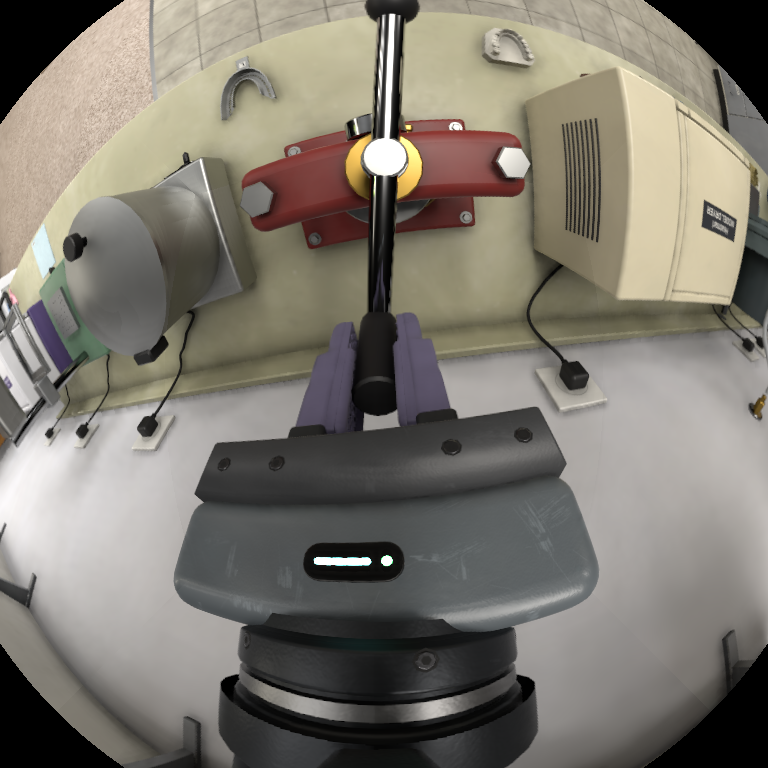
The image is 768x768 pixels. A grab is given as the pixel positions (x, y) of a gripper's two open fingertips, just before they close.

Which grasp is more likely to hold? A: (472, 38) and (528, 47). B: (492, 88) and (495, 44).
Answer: A

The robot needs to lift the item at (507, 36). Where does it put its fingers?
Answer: [[482, 31], [532, 69]]

